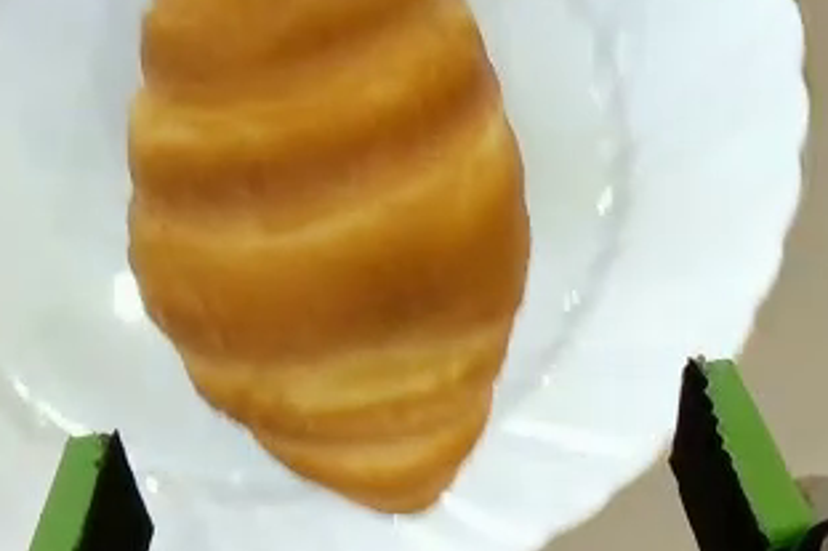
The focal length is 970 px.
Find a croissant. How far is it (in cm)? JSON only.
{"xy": [326, 211], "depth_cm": 14.3}
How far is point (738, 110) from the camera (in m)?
0.185
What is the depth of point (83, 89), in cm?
17.0
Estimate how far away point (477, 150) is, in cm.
15.3
